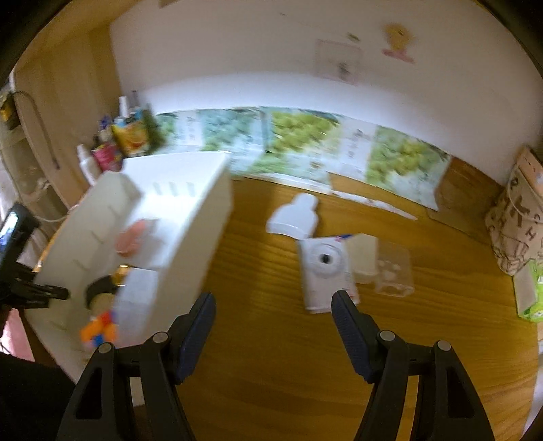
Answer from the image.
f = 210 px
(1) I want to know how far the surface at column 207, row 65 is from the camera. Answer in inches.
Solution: About 11.4 in.
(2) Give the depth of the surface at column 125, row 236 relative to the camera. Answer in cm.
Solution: It's 27.1 cm away.
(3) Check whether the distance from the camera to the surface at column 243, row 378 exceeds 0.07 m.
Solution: yep
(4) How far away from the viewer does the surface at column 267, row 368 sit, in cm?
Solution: Roughly 18.3 cm.
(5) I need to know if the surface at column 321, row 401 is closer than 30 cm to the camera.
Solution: yep
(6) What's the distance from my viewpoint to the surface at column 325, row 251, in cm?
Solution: 23.9 cm from the camera.
